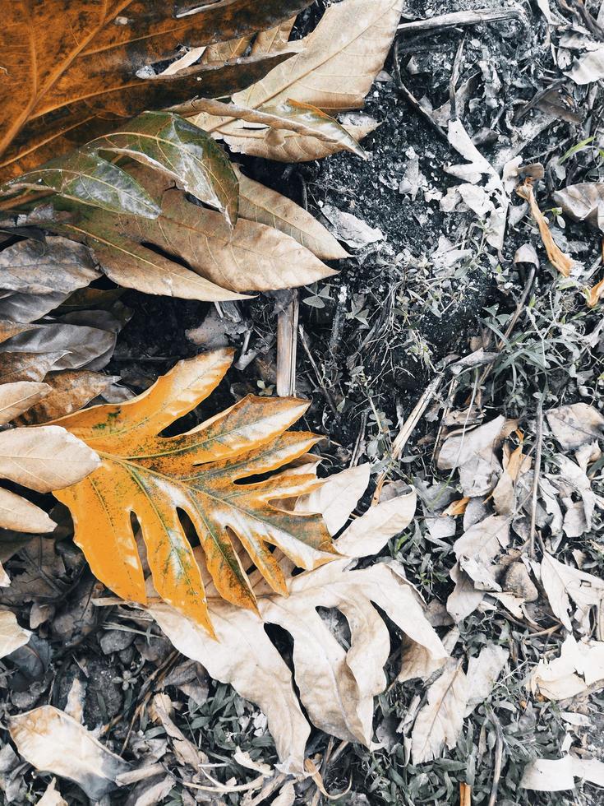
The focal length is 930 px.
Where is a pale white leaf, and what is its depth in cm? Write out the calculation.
Location: (66, 750)
Opposite edges: (12, 716), (114, 780)
Size in pixels = √((114 - 12)² + (780 - 716)²) = 120 px
Real size ≈ 10.2 cm
Distance from the camera = focal length · real size / size in pixels = 930 · 10.2 / 120 = 79.0 cm
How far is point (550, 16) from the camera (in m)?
0.831
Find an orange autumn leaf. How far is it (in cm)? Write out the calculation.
Location: (193, 490)
Opposite edges: (57, 493), (321, 517)
Size in pixels = √((321 - 57)² + (517 - 493)²) = 265 px
Real size ≈ 22.1 cm
Distance from the camera = focal length · real size / size in pixels = 930 · 22.1 / 265 = 77.6 cm
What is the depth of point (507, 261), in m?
0.835
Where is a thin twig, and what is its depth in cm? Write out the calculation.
Location: (537, 474)
Opposite edges: (532, 557), (541, 397)
Size in pixels = √((541 - 532)² + (557 - 397)²) = 160 px
Real size ≈ 14.6 cm
Distance from the camera = focal length · real size / size in pixels = 930 · 14.6 / 160 = 84.9 cm
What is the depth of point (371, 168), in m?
0.803
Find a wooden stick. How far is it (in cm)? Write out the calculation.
Location: (287, 347)
Opposite edges: (284, 396), (293, 289)
Size in pixels = √((293 - 284)² + (396 - 289)²) = 107 px
Real size ≈ 9.5 cm
Distance from the camera = focal length · real size / size in pixels = 930 · 9.5 / 107 = 82.6 cm
